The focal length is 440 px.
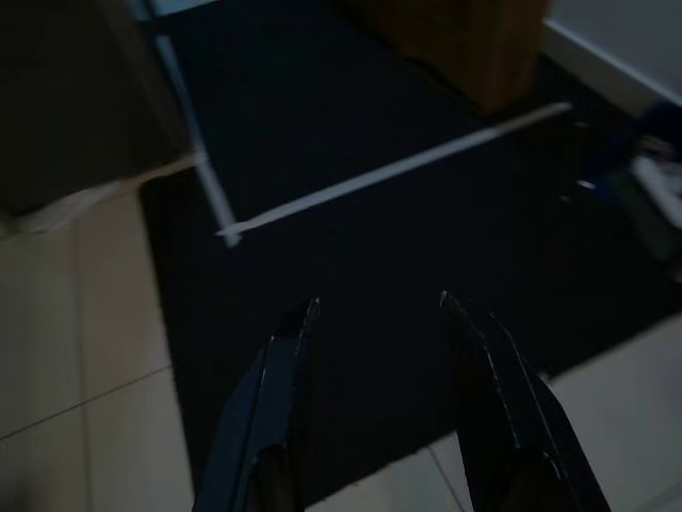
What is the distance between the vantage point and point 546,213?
3.062ft

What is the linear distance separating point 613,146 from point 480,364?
1.085 m

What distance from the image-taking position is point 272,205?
1032 mm

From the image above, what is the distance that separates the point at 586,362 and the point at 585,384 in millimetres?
43

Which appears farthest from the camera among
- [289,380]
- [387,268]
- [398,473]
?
[387,268]

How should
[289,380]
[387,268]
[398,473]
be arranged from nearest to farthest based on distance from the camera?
[289,380] → [398,473] → [387,268]

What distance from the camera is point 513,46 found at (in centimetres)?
101.5

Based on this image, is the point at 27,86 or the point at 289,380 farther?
the point at 27,86

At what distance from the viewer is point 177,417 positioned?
0.779 metres

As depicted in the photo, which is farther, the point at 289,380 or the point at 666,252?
the point at 666,252

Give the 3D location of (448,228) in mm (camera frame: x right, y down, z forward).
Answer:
(219, -60, 935)

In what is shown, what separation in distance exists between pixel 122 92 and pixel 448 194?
0.765m

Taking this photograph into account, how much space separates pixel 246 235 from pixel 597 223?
750 mm

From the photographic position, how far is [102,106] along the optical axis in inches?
38.67

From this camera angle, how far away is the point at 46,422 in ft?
2.644

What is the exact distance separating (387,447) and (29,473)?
626 millimetres

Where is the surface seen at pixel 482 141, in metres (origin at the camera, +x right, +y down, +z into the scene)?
(0.338, -0.285, 1.079)

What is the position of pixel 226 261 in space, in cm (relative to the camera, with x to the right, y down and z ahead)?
(-25.6, 1.0, 95.0)

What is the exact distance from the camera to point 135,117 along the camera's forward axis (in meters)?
1.035

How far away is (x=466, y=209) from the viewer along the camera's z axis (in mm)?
961

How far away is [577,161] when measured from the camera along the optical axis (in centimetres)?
101.0

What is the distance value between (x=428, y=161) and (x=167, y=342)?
0.706 m
